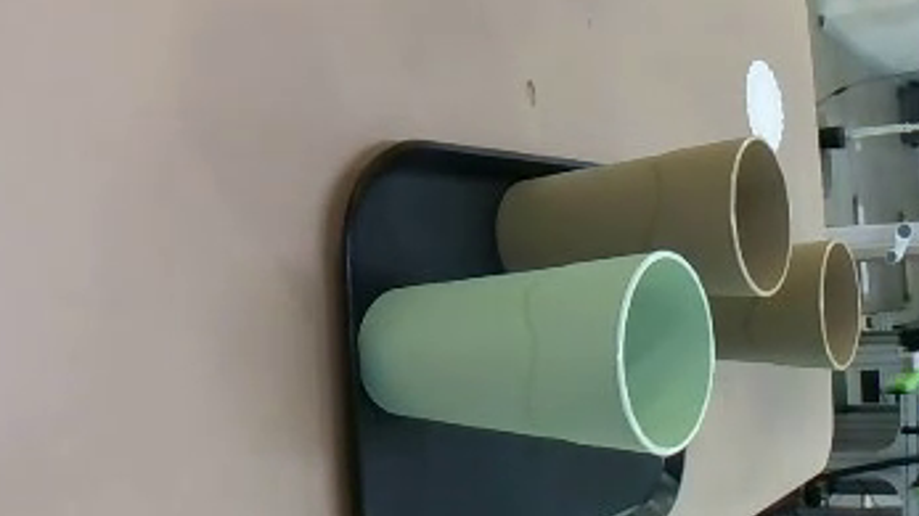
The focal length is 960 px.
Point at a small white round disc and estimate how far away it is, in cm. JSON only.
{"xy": [766, 112], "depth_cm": 95.7}
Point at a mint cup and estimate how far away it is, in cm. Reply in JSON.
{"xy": [589, 353], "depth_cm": 37.8}
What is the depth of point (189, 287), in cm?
38.5
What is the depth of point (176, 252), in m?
0.38
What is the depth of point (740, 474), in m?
0.86
